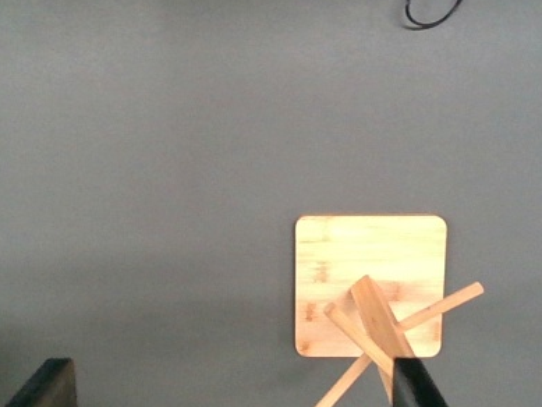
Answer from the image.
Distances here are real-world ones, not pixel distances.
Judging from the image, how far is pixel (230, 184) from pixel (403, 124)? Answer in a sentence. The segment joining pixel (230, 184) and pixel (403, 124) has a length of 197 mm.
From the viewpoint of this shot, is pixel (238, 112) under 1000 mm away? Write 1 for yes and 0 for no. 1
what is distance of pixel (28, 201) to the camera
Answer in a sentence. Seen from the camera, pixel (28, 201) lies at a depth of 593 mm.
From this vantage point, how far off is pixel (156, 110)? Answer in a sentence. The estimated depth of pixel (156, 110) from the camera is 576 mm.
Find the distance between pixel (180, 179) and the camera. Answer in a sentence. In this image, the depth of pixel (180, 179) is roughly 588 mm.
